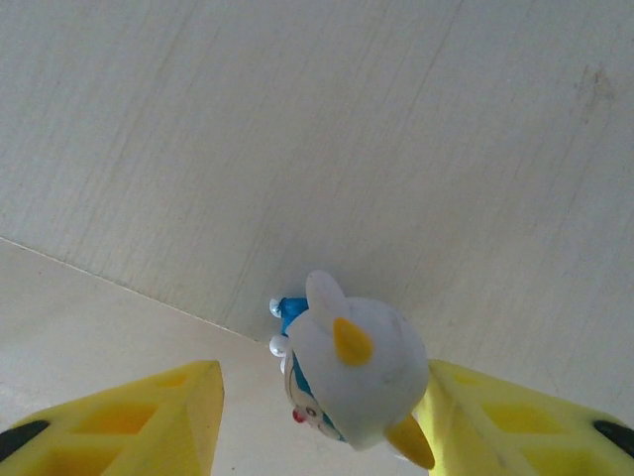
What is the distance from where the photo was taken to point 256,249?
0.356 ft

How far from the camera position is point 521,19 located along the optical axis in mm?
112

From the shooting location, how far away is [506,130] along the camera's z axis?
0.116m

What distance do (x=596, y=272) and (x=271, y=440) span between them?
0.146 m

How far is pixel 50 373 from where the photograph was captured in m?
0.158

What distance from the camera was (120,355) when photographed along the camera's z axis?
16.2 centimetres

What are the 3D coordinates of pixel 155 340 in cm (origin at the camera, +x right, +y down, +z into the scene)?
(-6.8, 4.3, 16.4)

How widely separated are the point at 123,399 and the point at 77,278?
0.348 feet

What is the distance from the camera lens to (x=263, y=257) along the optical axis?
10.9 cm

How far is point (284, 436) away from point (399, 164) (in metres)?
0.134

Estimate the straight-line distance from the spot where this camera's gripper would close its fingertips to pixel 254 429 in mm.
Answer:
99

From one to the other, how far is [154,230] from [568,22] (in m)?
0.133

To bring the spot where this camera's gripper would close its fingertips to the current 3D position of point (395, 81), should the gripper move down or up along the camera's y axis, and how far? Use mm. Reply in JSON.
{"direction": "up", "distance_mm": 78}

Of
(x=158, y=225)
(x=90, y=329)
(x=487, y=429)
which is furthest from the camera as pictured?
(x=90, y=329)

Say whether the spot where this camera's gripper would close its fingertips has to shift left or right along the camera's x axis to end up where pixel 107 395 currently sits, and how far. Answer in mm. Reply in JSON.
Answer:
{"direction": "left", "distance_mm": 41}

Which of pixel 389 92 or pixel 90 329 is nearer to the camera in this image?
pixel 389 92

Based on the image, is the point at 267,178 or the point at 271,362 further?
the point at 271,362

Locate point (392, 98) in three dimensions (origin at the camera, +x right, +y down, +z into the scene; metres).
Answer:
(0.022, -0.039, 0.110)

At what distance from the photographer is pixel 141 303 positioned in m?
0.162

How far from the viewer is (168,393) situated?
7.4 cm

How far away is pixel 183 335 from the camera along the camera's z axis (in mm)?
166

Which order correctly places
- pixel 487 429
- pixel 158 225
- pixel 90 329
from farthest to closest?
pixel 90 329, pixel 158 225, pixel 487 429

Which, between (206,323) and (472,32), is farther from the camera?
(206,323)

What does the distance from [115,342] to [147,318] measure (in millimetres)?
16

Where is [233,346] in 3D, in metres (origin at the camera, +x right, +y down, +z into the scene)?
(-0.036, 0.047, 0.169)

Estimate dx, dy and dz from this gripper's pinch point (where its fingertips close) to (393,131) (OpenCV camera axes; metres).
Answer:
(0.021, -0.064, 0.017)
